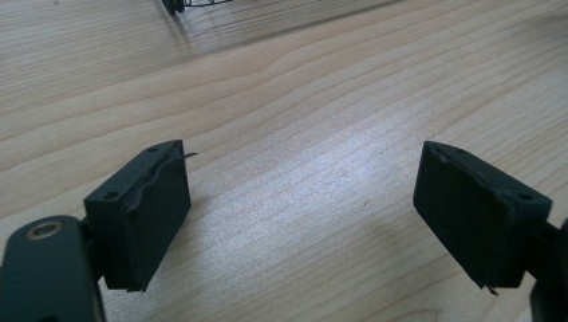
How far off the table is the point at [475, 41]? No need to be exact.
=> Its height is 0 cm.
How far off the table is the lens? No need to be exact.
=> It's 11 cm up.
